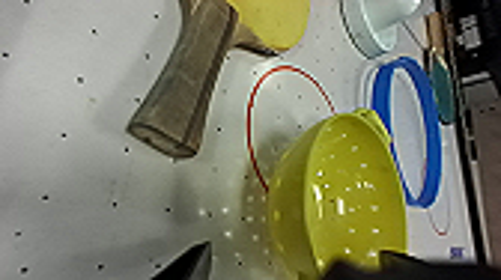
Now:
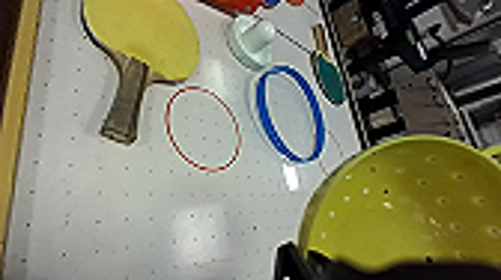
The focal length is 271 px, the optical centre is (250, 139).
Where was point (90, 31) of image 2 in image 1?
out of view
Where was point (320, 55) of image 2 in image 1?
[434, 54]
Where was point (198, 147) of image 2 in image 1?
hidden
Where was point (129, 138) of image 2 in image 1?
[186, 152]
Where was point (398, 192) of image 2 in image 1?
out of view
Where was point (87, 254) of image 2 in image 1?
out of view
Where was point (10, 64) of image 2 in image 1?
out of view
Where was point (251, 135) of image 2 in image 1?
hidden
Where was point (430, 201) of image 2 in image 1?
out of view
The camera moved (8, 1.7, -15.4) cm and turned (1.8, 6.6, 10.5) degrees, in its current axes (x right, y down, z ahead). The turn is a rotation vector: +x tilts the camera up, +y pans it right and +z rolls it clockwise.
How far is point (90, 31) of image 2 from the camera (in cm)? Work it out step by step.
In image 1: out of view, so can't triangulate
Estimated depth ≈ 29.5 cm
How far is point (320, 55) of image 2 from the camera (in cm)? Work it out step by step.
In image 1: (434, 54)
Lens distortion: small
With the camera's turn undone = (434, 54) rotated by (-1.8, -6.6, -10.5) degrees = (374, 41)
Disparity in x = 374 - 320 = 54 px
Pixels from centre = 374 - 250 = 124 px
Depth = (focal length × move right - pixels from centre × move ahead) / disparity = (271 × 8 - 124 × (-15.4)) / 54 = (2168 - (-1909.6)) / 54 = 4077.6 / 54 = 75.5 cm
